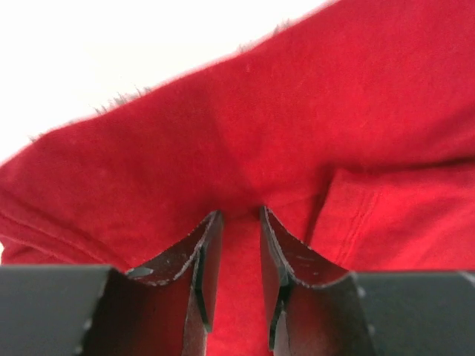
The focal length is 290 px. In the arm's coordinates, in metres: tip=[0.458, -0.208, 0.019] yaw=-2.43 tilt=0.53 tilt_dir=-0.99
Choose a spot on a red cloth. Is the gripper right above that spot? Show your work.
Red cloth: at (355, 100)
Going straight down, the gripper lands at: (238, 214)
Gap right in the picture ≈ 0.053 m
Gap up in the picture ≈ 0.057 m
Picture right, in the arm's axes = (cos(yaw), sin(yaw)) = (cos(-2.43), sin(-2.43)) = (-0.757, -0.653)
Picture up, in the arm's axes = (-sin(yaw), cos(yaw)) = (0.653, -0.757)
Move = gap right × picture right + gap up × picture up = 0.053 × (-0.757, -0.653) + 0.057 × (0.653, -0.757) = (-0.003, -0.078) m
New position = tip + move = (0.458, -0.208) + (-0.003, -0.078) = (0.455, -0.286) m
Length of the move = √((-0.003)² + (-0.078)²) = 0.078 m
Lined up (within 0.02 m)? 0.078 ≥ 0.02, so no
